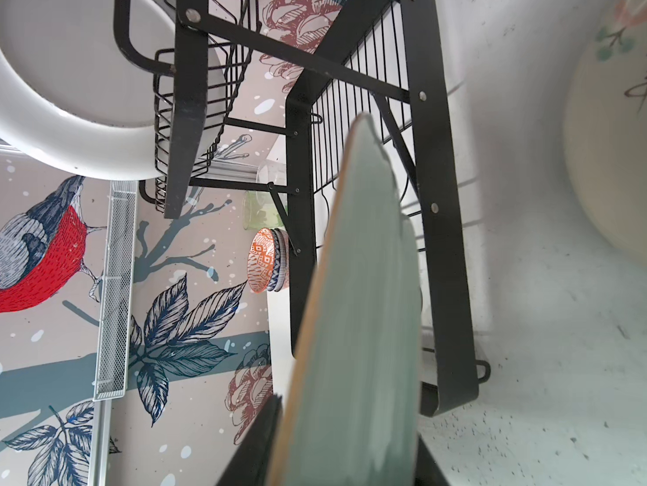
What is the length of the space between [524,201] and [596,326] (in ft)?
0.311

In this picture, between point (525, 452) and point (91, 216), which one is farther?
point (91, 216)

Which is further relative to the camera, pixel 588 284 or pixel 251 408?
pixel 251 408

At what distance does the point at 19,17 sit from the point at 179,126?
17.5 centimetres

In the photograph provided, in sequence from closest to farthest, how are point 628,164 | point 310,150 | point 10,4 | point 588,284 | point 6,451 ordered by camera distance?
point 628,164 → point 588,284 → point 10,4 → point 310,150 → point 6,451

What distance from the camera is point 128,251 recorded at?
0.709 metres

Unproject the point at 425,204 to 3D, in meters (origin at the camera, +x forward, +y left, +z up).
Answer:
(0.238, -0.083, 0.029)

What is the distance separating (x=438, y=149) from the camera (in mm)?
257

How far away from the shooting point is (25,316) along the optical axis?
652mm

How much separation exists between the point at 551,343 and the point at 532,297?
0.033m

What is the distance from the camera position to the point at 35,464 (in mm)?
605

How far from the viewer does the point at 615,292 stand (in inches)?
7.22

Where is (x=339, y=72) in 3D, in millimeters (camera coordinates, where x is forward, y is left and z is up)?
(222, -12, 120)

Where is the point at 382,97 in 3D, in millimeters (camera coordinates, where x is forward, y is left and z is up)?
(245, -50, 114)

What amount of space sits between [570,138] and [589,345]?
0.131 m

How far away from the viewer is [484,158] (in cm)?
26.2

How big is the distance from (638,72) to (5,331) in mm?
996

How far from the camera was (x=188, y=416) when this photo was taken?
737 mm

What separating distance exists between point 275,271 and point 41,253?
0.576 metres

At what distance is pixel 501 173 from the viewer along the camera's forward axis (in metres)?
0.248

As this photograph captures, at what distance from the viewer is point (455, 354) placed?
0.230 m

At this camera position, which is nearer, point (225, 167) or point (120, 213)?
point (120, 213)

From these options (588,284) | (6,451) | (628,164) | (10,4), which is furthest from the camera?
(6,451)
